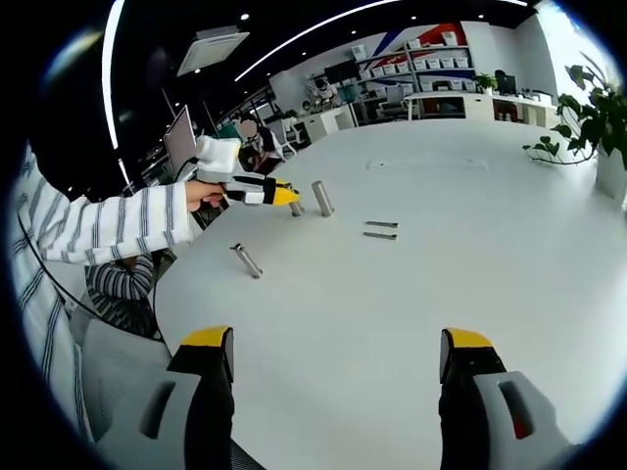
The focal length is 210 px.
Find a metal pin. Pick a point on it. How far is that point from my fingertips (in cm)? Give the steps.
Where the fingertips would meet: at (332, 334), depth: about 12.5 cm
Metal pin: at (327, 210), depth: about 37.7 cm
Forward = object depth - fingertip depth = 37.7 - 12.5 = 25.2 cm
Right of the fingertips: about -0.2 cm
Down from the fingertips: about -11.6 cm
Straight-line distance = sqrt(forward^2 + right^2 + down^2) = sqrt(25.2^2 + (-0.2)^2 + (-11.6)^2) = 27.7 cm
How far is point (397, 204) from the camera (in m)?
0.340
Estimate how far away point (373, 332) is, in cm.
18.8
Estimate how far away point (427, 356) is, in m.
0.148
